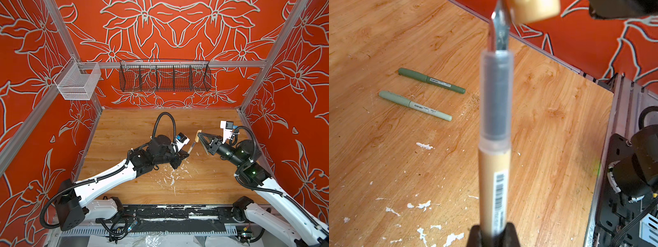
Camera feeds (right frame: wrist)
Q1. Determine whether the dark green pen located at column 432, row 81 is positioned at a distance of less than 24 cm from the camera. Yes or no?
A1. no

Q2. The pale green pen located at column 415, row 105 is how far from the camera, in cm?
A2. ~39.3 cm

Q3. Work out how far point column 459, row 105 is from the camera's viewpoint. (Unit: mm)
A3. ~424 mm

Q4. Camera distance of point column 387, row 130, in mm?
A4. ~364 mm

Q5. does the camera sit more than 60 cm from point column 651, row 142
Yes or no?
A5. no

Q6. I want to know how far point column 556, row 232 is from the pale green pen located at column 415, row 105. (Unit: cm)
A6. ~31.3 cm

